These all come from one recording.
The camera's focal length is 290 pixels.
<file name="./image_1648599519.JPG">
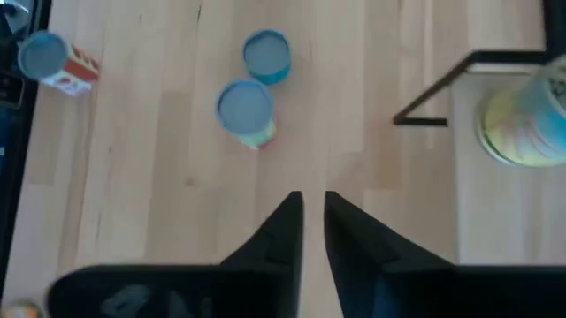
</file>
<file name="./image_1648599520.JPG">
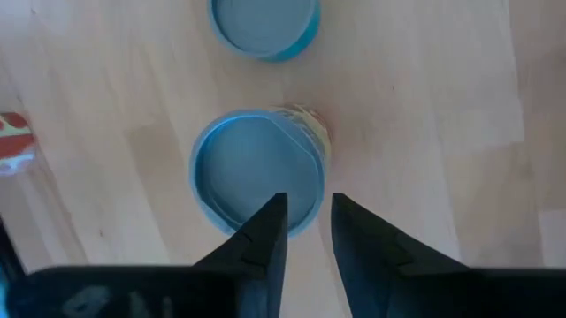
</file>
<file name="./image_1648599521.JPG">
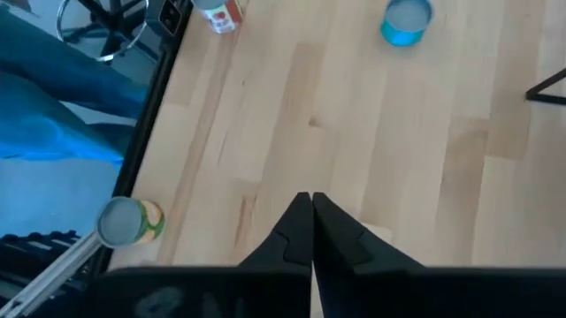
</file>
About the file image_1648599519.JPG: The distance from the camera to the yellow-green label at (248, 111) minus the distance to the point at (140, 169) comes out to -8.4 centimetres.
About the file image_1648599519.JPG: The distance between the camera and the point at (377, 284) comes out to 6.0 centimetres.
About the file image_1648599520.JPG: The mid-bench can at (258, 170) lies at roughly 13.5 centimetres from the camera.
